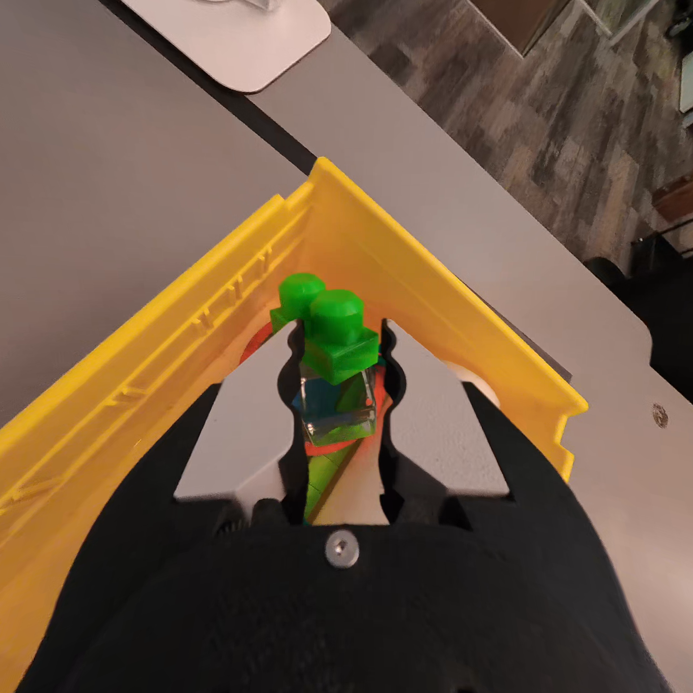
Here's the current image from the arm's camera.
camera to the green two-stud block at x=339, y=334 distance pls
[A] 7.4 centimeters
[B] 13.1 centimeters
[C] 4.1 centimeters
B
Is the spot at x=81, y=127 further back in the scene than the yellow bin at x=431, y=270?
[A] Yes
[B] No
A
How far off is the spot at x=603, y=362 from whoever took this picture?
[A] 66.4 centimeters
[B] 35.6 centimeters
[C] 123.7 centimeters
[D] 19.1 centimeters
B
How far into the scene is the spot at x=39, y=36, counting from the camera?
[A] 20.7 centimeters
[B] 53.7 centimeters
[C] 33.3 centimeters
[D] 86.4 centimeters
A
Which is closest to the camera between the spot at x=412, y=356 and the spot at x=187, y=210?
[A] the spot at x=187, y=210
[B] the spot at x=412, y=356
B
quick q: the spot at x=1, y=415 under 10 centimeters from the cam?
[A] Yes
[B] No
B
